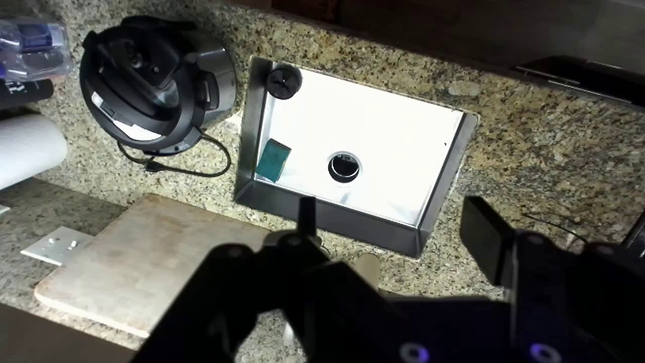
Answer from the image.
Determine the additional camera distance of pixel <110, 232> over pixel <242, 256>. Give it in cm.

77.7

In this image, which is closer: pixel <520, 284> or pixel <487, 136>?

pixel <520, 284>

distance from camera to pixel <147, 317>, in cm?

72.0

Measure the straight-line distance from pixel <110, 232> to pixel <520, 284>. Give it in cm.

98.3

Where along the depth axis is pixel <567, 259>, counting from the camera, in cm?

12.0

How far apart are pixel <567, 259> and pixel <184, 279> in real space, point to point, in cm?

82.4

In this picture, how far from the camera is pixel <184, 279>, in cm?

82.0

In the actual world, pixel <487, 136> is how far from pixel <242, 256>, in cm?

78.2

